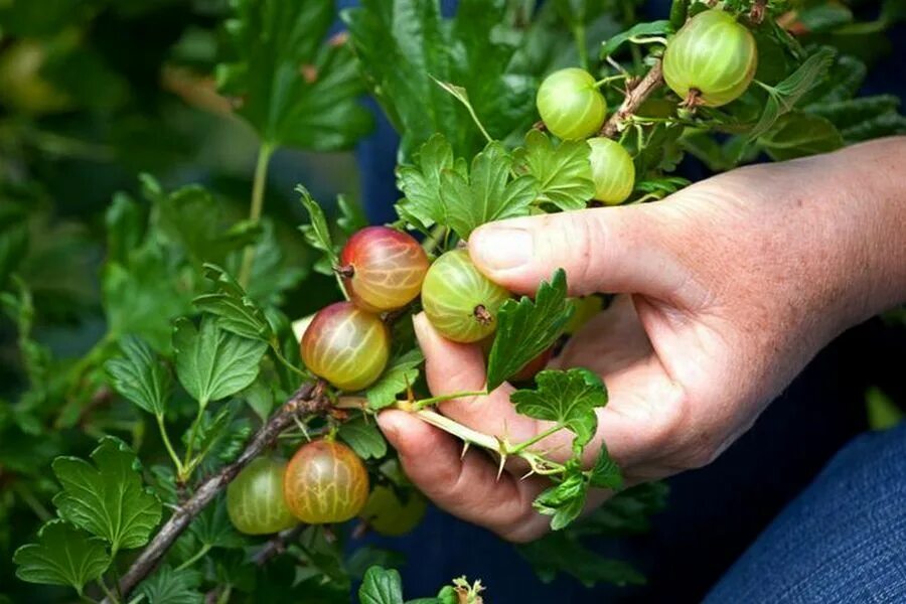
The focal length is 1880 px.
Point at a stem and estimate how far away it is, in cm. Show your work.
Position in the image: (256, 208)
Opposite edges: (243, 288), (266, 143)
Size in pixels = sqrt((266 - 243)**2 + (288 - 143)**2) = 147 px
Actual size ~ 5.2 cm
Distance = focal length * actual size / size in pixels = 1880 * 5.2 / 147 = 66.5 cm
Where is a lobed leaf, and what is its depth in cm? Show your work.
Position in the image: (527, 328)
Opposite edges: (487, 388), (565, 272)
Size in pixels = sqrt((565 - 487)**2 + (388 - 272)**2) = 140 px
Actual size ~ 3.5 cm
Distance = focal length * actual size / size in pixels = 1880 * 3.5 / 140 = 47.0 cm
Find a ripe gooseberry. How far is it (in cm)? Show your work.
Position in the image: (711, 59)
Opposite edges: (681, 97), (739, 23)
Size in pixels = sqrt((739 - 681)**2 + (97 - 23)**2) = 94 px
Actual size ~ 2.4 cm
Distance = focal length * actual size / size in pixels = 1880 * 2.4 / 94 = 48.0 cm
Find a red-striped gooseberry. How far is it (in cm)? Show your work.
Position in the image: (346, 346)
Opposite edges: (309, 324), (383, 368)
Size in pixels = sqrt((383 - 309)**2 + (368 - 324)**2) = 86 px
Actual size ~ 2.3 cm
Distance = focal length * actual size / size in pixels = 1880 * 2.3 / 86 = 50.3 cm
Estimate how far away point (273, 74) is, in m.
0.645
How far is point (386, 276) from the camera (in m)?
0.488
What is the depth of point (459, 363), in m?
0.497
